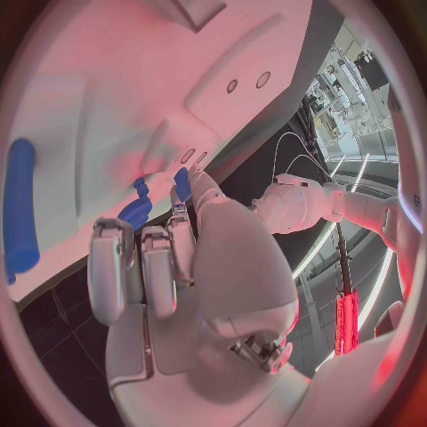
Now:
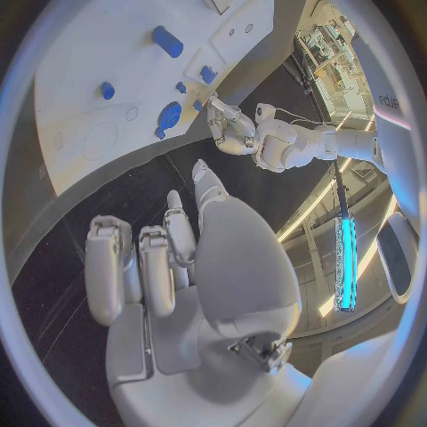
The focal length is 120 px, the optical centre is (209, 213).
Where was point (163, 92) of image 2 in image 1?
[111, 198]
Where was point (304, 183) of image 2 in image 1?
[303, 243]
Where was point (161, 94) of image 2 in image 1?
[110, 202]
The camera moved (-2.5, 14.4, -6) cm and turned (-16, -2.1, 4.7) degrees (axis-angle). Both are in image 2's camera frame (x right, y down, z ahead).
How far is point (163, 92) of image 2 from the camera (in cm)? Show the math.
Same point in image 1: (111, 198)
Lens distortion: too large to triangulate
Depth ~ 16.7 cm
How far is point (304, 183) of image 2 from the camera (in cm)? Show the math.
Same point in image 1: (303, 243)
Lens distortion: too large to triangulate
Depth ~ 100.9 cm
